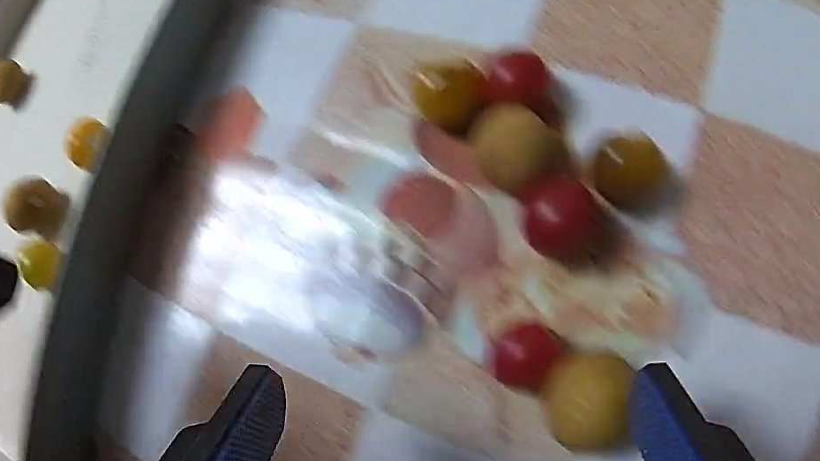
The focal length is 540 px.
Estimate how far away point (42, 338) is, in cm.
14.9
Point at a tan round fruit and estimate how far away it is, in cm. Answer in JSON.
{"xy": [589, 387], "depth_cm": 12.8}
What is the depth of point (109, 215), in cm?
17.5
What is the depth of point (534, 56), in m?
0.162
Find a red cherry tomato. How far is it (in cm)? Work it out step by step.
Position in the image: (530, 347)
Endpoints: (504, 383), (544, 326)
Size in the image = sqrt((544 - 504)**2 + (383 - 326)**2) = 70 px
Physical size ~ 1.9 cm
Depth = focal length * physical size / size in the image = 540 * 1.9 / 70 = 14.7 cm
